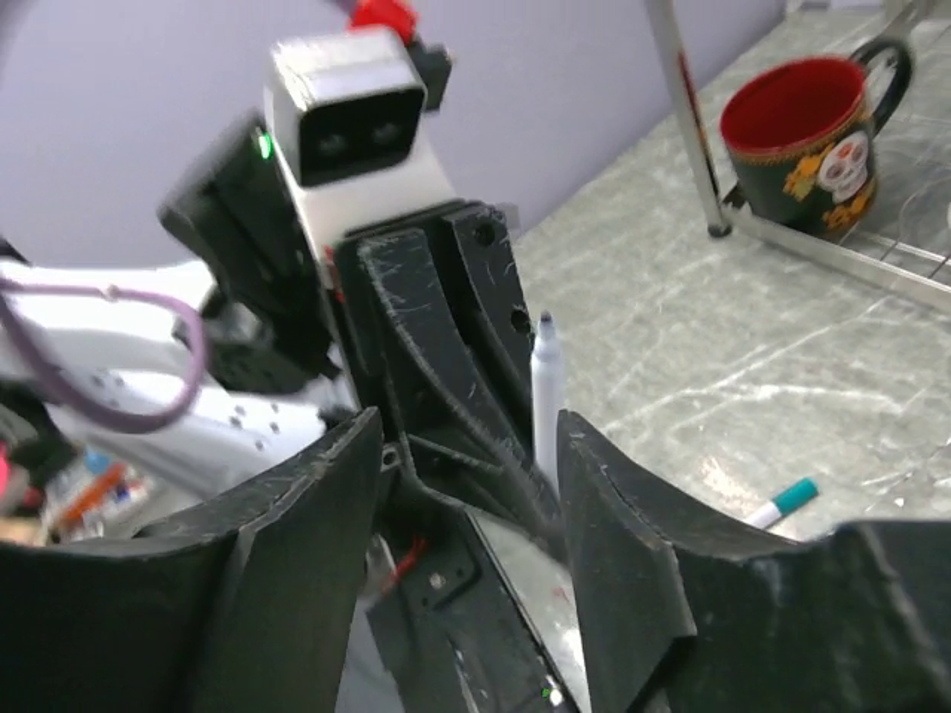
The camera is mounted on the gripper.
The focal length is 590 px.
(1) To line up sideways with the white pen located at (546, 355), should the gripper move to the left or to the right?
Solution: right
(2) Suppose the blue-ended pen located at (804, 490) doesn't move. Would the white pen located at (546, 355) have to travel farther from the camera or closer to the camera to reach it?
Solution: farther
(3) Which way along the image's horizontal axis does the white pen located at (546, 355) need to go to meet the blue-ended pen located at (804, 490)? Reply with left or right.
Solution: right
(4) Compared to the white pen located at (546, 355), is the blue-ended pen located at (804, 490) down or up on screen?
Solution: down
